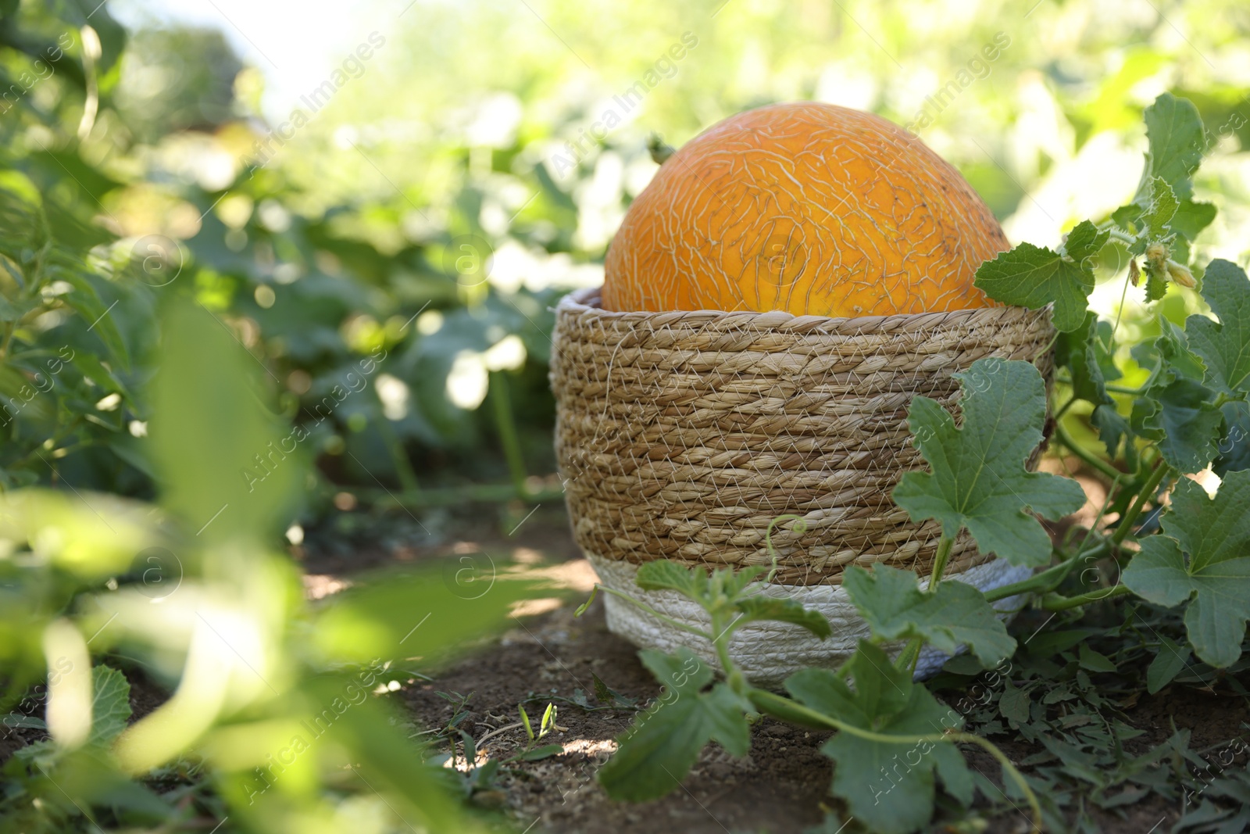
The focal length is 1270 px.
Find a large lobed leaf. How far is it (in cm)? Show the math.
Pixel: (989, 464)
Edges: (972, 366), (1006, 559)
Size in the image = sqrt((1006 - 972)^2 + (559 - 366)^2) = 196 px
Physical size: about 7.7 cm
Depth = focal length * physical size / size in the image = 1270 * 7.7 / 196 = 49.9 cm
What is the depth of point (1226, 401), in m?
0.552
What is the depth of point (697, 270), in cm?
55.7
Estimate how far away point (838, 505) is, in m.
0.534
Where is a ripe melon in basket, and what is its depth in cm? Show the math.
Pixel: (776, 373)
Edges: (672, 648), (862, 112)
Size in the image = sqrt((862 - 672)^2 + (648 - 112)^2) = 569 px
Physical size: about 24.5 cm
Depth = focal length * physical size / size in the image = 1270 * 24.5 / 569 = 54.7 cm
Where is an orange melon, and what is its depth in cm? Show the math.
Pixel: (801, 221)
Edges: (618, 233), (993, 218)
Size in the image = sqrt((993 - 618)^2 + (233 - 218)^2) = 375 px
Physical size: about 16.5 cm
Depth = focal length * physical size / size in the image = 1270 * 16.5 / 375 = 55.9 cm
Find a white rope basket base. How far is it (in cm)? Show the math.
Pixel: (774, 639)
Edges: (609, 624), (1018, 606)
Size in the image = sqrt((1018 - 609)^2 + (624 - 606)^2) = 409 px
Physical size: about 17.9 cm
Depth = focal length * physical size / size in the image = 1270 * 17.9 / 409 = 55.6 cm
